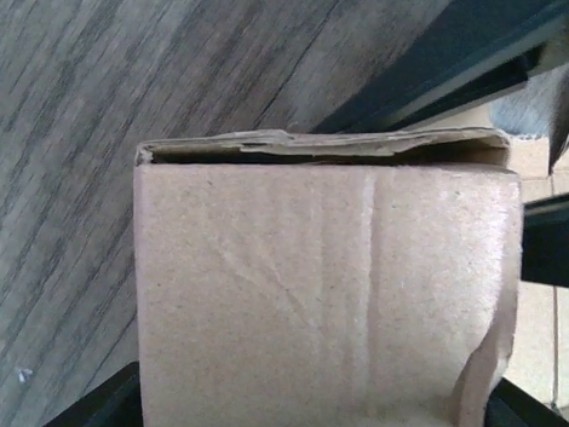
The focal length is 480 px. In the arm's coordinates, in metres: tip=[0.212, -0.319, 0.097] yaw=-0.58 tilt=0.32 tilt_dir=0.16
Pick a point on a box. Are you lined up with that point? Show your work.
Box: at (327, 277)
Where the gripper would land: (304, 387)
Error right in the picture ≈ -0.001 m
Error up in the picture ≈ 0.031 m
Picture right, in the arm's axes = (cos(yaw), sin(yaw)) = (cos(-0.58), sin(-0.58)) = (0.836, -0.548)
Picture up, in the arm's axes = (-sin(yaw), cos(yaw)) = (0.548, 0.836)
Move = error right · picture right + error up · picture up = -0.001 · (0.836, -0.548) + 0.031 · (0.548, 0.836) = (0.016, 0.026) m
Target = tip + move = (0.212, -0.319) + (0.016, 0.026) = (0.228, -0.293) m
Distance to move = √(0.016² + 0.026²) = 0.031 m
Lined up (within 0.02 m)? 0.031 ≥ 0.02, so no
